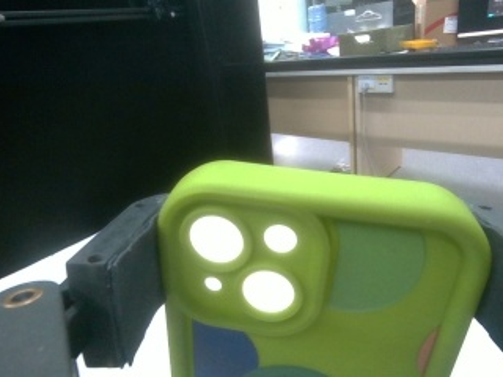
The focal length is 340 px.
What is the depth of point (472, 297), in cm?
7.8
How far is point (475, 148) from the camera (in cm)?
146.1
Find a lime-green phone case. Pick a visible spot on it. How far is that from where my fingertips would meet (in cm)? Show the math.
Where the fingertips would meet: at (301, 209), depth ≈ 11.2 cm
Lime-green phone case: at (327, 264), depth ≈ 8.0 cm
Ahead = object depth − fingertip depth = 8.0 − 11.2 = -3.2 cm
Right of the fingertips ≈ 0.3 cm
Down from the fingertips ≈ 1.1 cm
Total distance = √(ahead² + right² + down²) = √((-3.2)² + 0.3² + 1.1²) = 3.4 cm
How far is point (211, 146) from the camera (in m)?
1.608
